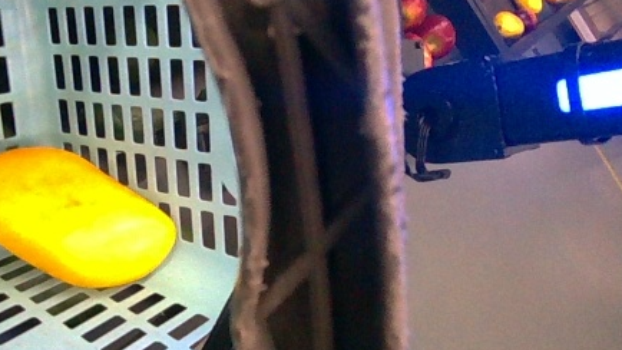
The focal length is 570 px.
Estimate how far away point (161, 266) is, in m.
0.312
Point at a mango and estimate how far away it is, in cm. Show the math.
Pixel: (69, 214)
Edge pixels: (36, 267), (99, 169)
Apparent span = √((99 - 36)² + (267 - 169)²) = 117 px
Actual span ≈ 6.2 cm
Depth = focal length · actual span / apparent span = 570 · 6.2 / 117 = 30.2 cm
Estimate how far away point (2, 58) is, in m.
0.320
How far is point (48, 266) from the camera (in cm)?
29.1
